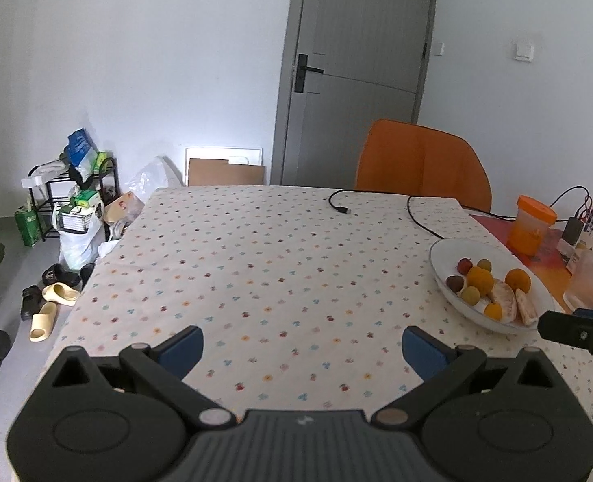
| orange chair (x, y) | x=423, y=160 |
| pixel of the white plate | x=444, y=249 |
